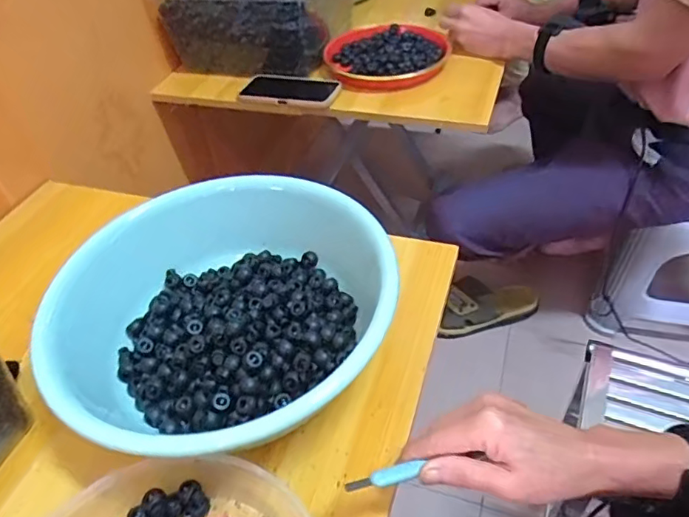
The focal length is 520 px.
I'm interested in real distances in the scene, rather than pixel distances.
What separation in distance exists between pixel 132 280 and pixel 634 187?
746 mm

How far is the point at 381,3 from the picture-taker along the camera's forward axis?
1069 mm

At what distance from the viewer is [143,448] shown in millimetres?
347

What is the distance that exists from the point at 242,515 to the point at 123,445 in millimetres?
114

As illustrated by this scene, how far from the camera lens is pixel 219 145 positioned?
1191 millimetres

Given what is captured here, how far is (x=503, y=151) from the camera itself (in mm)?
1516

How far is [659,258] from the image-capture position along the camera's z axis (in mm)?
925

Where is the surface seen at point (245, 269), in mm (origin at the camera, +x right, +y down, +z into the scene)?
(-102, 11, 537)

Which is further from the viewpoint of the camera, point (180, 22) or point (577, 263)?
point (577, 263)

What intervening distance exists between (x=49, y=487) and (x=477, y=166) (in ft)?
4.481

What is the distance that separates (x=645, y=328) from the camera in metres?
1.058

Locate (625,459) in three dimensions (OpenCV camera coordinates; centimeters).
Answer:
(17.7, 12.7, 33.1)

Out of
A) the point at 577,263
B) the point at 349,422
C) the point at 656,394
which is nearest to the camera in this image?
the point at 349,422

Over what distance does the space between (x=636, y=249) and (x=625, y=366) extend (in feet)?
1.027

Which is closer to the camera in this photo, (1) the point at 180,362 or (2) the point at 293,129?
(1) the point at 180,362

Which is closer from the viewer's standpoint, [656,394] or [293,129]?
[656,394]

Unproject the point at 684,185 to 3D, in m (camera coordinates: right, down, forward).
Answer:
(0.528, -0.114, 0.814)

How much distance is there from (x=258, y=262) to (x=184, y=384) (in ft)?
0.475

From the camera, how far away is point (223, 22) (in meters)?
0.863

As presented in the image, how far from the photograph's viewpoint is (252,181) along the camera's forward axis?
0.544 metres

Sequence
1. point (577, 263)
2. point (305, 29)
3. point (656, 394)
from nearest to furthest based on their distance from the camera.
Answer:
point (656, 394), point (305, 29), point (577, 263)

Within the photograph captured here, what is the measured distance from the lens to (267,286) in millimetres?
520

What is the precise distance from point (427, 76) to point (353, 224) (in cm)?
41.5
